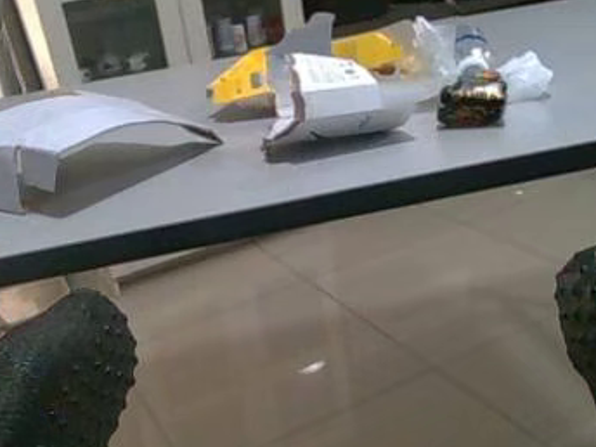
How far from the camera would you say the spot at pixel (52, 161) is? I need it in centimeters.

49.1 cm

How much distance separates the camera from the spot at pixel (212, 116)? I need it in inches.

27.8 in

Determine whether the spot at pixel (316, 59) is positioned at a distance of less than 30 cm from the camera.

no

